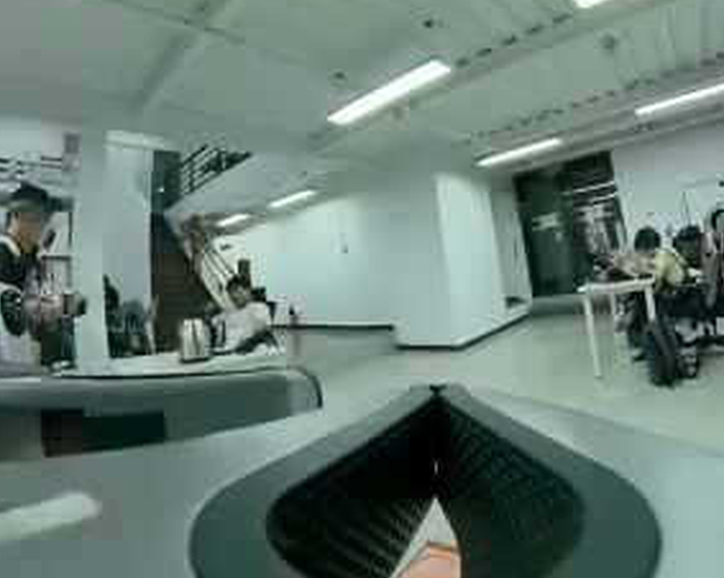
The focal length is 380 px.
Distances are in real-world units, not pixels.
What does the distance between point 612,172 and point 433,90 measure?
9.704 ft

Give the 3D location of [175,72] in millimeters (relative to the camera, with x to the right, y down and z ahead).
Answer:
(-1426, -1487, 2496)

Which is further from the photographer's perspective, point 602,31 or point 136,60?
point 136,60

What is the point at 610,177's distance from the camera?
14.061 feet

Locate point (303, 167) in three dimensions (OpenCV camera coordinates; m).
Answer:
(-0.843, -1.634, 5.205)

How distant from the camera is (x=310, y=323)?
645.1cm

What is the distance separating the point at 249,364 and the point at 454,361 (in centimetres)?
281.3

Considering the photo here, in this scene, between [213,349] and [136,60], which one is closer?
[213,349]

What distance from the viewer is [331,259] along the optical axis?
6.043 m

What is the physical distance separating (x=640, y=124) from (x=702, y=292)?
2.929 m

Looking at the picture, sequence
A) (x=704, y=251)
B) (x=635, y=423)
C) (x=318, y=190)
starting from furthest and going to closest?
1. (x=318, y=190)
2. (x=704, y=251)
3. (x=635, y=423)

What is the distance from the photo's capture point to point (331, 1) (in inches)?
82.38

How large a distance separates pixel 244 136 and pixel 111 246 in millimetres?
2680

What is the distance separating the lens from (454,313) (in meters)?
4.758

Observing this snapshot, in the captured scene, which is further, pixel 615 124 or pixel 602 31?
pixel 615 124

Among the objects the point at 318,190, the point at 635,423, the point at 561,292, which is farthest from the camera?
the point at 318,190

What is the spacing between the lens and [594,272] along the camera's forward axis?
2.923 m

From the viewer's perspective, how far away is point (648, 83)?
10.531ft

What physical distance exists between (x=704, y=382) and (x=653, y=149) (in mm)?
3481

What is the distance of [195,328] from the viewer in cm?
186.1

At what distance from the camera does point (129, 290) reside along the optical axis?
503.4 cm

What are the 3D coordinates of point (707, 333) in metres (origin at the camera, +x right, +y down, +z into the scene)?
(2.689, 0.502, 2.399)

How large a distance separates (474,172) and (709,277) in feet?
11.856
